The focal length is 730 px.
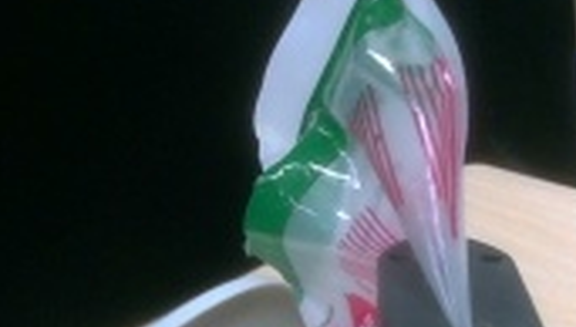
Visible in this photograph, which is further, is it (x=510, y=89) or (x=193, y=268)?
(x=510, y=89)

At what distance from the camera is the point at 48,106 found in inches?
35.88

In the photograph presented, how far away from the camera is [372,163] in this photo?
0.387ft

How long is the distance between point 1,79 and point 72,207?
0.169 meters

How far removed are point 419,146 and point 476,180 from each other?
59.9cm

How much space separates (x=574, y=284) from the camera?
0.488m

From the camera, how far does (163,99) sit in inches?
37.67

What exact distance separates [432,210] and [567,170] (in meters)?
1.504

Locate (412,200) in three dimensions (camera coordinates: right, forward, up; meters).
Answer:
(0.018, 0.104, -0.005)

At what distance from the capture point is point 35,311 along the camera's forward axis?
948mm

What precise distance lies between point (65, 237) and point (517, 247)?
59.9cm

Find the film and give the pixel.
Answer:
(365, 180)

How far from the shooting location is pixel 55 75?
0.909m

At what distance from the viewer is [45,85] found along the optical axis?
90.7 cm

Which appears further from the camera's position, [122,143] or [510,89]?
[510,89]

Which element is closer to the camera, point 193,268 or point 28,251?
point 28,251

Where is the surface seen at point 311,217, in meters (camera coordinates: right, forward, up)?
(0.005, 0.132, -0.010)

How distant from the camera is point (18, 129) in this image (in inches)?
35.57
